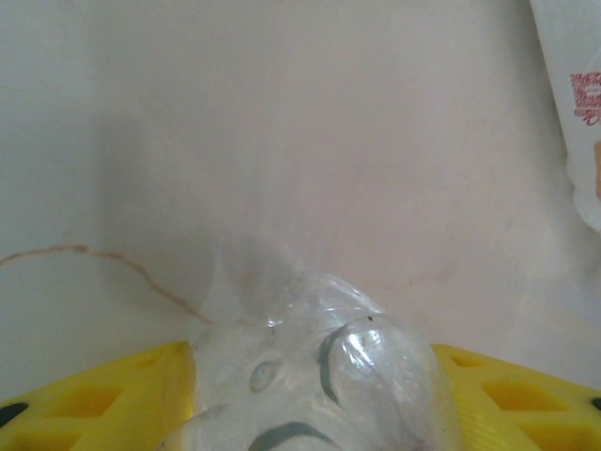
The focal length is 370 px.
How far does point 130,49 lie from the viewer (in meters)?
0.081

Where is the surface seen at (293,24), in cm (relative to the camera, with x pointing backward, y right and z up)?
(-9.9, -0.2, 5.4)

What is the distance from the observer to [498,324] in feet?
0.561

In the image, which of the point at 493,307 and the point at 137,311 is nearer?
the point at 137,311

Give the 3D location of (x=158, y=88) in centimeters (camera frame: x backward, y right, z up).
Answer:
(-8.5, -3.3, 3.1)

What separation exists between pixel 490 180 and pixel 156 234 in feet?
0.429

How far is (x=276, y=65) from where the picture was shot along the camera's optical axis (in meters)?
0.098

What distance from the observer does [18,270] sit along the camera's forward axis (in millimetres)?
77

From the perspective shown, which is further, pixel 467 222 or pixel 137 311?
pixel 467 222

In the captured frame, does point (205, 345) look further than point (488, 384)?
Yes

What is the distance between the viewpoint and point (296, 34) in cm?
9.9

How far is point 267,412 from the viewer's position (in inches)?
3.02

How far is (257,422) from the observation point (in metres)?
0.075

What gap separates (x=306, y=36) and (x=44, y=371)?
105 mm

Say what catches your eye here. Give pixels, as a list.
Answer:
- red-labelled bottle [338,348]

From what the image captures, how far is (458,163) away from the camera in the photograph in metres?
0.140

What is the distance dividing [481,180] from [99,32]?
0.451ft

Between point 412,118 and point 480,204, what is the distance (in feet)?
0.170
